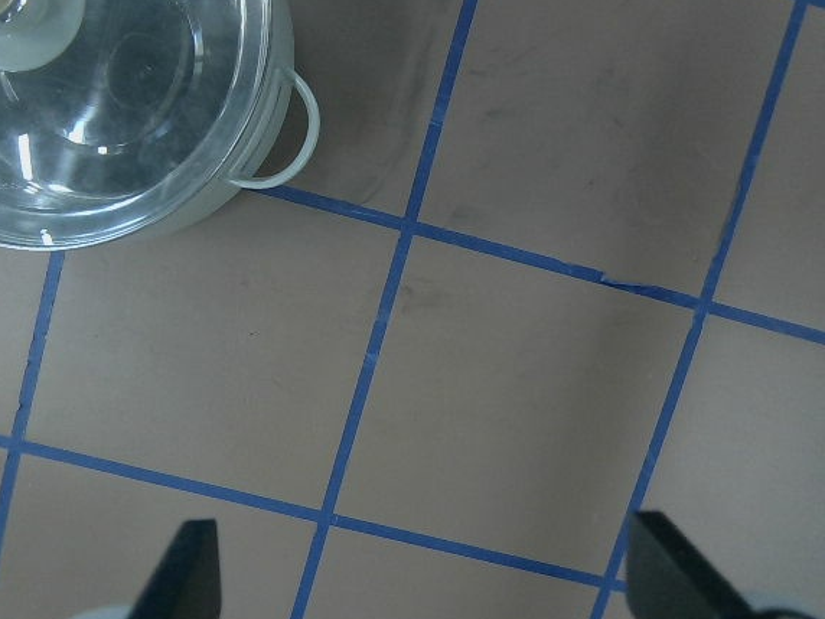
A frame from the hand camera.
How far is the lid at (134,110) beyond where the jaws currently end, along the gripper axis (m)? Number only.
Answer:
0.260
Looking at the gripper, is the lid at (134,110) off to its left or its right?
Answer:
left
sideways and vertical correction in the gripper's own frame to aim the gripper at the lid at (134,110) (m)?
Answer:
left by 0.154, then up by 0.140
